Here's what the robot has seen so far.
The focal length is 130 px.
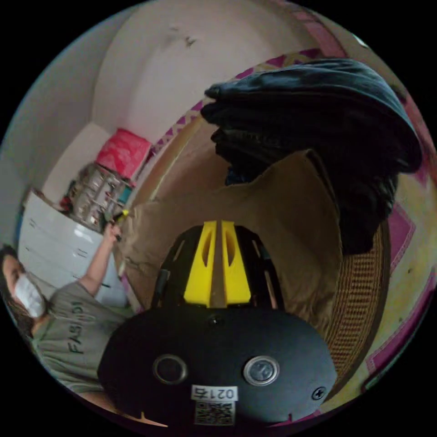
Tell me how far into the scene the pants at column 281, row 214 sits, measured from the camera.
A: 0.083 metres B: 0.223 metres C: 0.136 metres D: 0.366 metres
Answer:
B
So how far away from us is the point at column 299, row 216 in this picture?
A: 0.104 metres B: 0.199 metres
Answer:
B
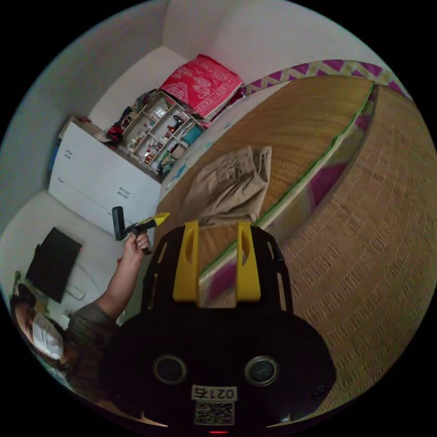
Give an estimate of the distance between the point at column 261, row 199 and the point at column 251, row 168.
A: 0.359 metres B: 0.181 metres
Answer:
B
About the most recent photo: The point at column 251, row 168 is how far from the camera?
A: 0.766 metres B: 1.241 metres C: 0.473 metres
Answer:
C
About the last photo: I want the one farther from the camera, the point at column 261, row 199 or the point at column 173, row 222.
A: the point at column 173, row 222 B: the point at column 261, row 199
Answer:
A
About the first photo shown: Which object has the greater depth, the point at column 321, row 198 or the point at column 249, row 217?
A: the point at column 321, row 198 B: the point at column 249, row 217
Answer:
B
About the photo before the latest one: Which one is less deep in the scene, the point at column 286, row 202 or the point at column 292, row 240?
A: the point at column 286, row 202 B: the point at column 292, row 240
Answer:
B
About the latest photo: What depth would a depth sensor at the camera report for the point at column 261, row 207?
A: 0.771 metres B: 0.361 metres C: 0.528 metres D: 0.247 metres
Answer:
B
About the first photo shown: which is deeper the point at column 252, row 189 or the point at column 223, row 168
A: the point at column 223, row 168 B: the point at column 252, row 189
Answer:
A
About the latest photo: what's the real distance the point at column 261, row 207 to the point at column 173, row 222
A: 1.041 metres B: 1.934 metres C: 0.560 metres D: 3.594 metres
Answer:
C
